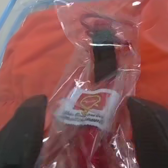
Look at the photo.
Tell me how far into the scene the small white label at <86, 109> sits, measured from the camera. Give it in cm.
around 10.3 cm
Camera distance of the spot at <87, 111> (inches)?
around 4.0 in
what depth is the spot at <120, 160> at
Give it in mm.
around 90 mm
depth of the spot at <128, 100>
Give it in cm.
around 8.9 cm
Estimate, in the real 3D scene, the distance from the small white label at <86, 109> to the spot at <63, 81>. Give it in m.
around 0.030 m
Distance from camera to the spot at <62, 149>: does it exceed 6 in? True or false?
false
